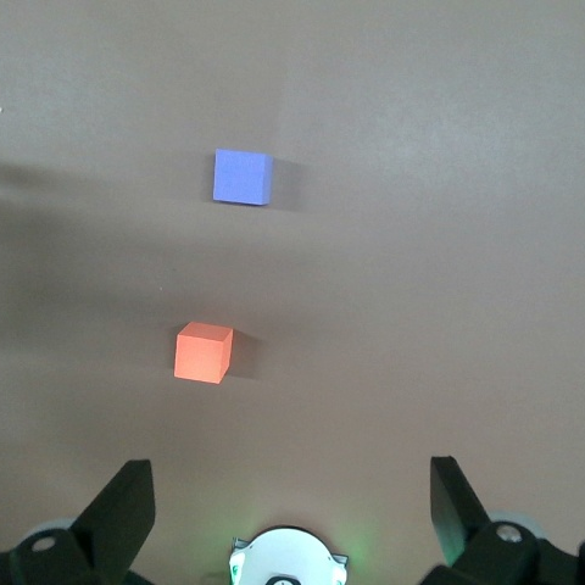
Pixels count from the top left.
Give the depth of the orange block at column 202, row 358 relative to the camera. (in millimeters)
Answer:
I'd say 623mm.
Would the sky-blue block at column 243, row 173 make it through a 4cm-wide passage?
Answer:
no
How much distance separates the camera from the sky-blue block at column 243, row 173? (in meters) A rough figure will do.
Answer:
The camera is 0.56m from the sky-blue block at column 243, row 173.
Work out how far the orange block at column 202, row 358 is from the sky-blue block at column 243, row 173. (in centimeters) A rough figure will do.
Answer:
The distance is about 25cm.
